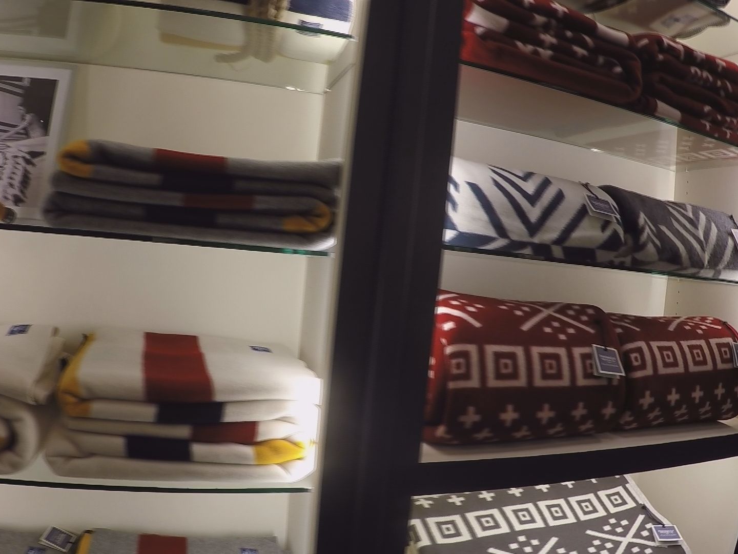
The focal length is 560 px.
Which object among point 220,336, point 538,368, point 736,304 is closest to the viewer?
point 538,368

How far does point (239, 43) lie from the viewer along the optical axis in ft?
2.94

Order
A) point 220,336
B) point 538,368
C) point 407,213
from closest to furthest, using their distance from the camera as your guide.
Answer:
point 407,213, point 538,368, point 220,336

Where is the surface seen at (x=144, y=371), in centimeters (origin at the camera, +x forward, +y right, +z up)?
(78, -31, -13)

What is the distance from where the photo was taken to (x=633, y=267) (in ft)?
3.50

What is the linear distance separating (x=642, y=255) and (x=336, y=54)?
68 centimetres

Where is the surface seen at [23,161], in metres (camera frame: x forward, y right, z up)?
(0.92, -0.57, 0.19)

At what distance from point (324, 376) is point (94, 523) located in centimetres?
62

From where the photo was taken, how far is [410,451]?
2.50 feet

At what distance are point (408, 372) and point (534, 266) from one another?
24.4 inches

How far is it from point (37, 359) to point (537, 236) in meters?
0.80

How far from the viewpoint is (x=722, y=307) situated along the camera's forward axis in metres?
1.32

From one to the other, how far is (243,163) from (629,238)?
73 cm

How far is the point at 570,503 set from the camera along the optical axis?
3.71 feet

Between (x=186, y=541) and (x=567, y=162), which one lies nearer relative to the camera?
(x=186, y=541)

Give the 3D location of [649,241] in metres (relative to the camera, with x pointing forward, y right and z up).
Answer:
(1.05, 0.53, 0.07)

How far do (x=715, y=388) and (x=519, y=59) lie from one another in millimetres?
739

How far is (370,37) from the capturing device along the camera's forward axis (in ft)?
2.40

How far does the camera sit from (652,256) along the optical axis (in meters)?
1.06

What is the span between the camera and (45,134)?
0.96 metres

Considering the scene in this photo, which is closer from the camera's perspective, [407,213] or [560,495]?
[407,213]

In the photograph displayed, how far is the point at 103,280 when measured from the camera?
1.02 metres

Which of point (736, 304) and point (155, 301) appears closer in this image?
point (155, 301)
